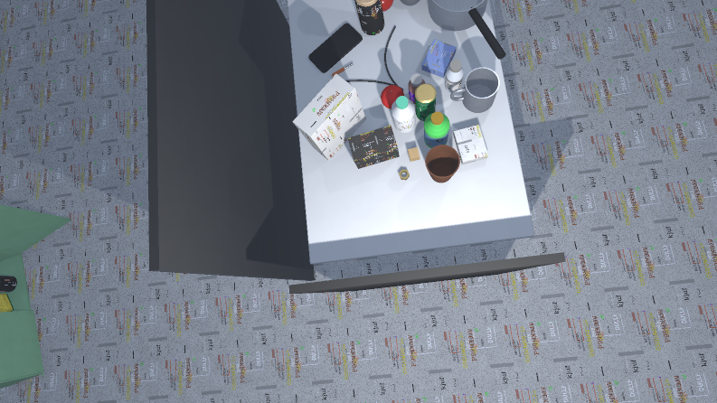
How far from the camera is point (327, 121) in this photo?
1.07 meters

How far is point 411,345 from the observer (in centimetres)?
187.4

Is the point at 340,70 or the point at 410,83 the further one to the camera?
the point at 340,70

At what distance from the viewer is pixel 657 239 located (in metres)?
1.81

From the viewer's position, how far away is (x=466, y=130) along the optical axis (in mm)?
1182

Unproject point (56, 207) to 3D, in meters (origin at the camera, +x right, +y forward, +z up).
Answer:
(-1.513, 2.252, -0.030)

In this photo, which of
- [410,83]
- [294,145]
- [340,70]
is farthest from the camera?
[294,145]

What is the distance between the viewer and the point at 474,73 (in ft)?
3.81

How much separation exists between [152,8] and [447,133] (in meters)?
0.72

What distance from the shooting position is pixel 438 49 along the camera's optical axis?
1.24 m

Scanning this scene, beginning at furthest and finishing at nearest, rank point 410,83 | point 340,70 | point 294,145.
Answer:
point 294,145 > point 340,70 > point 410,83

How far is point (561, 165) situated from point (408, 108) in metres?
1.10

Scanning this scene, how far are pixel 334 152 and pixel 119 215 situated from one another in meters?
1.47

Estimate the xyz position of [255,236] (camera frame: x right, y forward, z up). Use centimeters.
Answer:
(-30.9, 134.3, -10.5)

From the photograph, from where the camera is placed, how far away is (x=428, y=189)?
1.20m

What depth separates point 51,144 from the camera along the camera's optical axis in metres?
2.33

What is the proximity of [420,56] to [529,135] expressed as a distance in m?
0.91

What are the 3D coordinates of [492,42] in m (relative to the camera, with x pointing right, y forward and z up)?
(0.340, 1.126, 0.403)

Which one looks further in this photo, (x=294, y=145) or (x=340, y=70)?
(x=294, y=145)

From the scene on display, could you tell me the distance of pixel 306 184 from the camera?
49.24 inches

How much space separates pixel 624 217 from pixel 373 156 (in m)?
1.28

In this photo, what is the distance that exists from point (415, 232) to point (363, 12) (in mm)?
608
